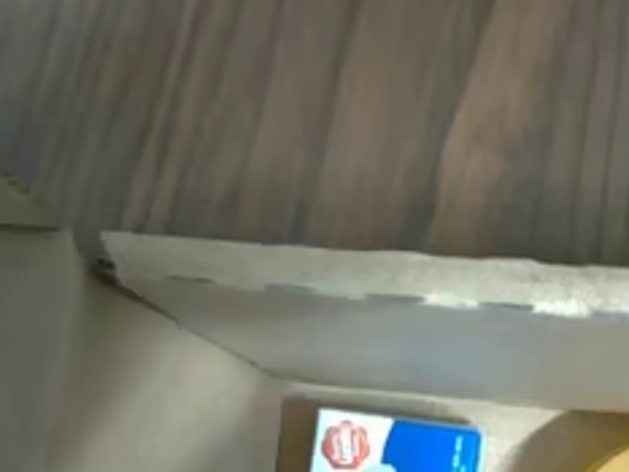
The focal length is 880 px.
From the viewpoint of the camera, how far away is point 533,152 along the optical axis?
186mm

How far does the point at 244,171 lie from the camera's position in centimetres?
19.6

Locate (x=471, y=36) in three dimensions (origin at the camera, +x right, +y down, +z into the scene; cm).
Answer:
(3.5, -4.4, 19.6)

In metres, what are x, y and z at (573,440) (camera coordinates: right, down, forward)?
(0.049, 0.039, 0.165)

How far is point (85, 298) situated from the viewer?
3.57 inches

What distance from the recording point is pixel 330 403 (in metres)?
0.174

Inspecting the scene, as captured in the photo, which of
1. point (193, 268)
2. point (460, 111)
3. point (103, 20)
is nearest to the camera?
point (193, 268)

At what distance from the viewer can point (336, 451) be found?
15.6 cm

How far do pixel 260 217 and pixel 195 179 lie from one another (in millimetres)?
18

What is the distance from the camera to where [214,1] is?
0.684ft

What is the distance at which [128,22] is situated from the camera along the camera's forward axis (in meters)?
0.211

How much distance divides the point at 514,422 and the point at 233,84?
97mm

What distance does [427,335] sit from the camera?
99 mm

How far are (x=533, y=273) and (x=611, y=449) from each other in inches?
3.80

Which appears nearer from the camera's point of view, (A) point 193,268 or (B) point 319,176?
(A) point 193,268

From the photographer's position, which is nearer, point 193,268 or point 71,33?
point 193,268

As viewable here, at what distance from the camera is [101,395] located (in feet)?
0.313

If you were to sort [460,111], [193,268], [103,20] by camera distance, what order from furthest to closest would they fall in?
[103,20]
[460,111]
[193,268]

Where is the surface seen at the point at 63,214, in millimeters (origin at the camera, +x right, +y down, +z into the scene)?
(-57, -5, 200)

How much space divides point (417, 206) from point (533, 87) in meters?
0.036

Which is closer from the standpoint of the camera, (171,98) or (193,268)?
(193,268)

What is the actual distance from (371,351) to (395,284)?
0.041 metres

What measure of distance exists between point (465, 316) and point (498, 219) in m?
0.102
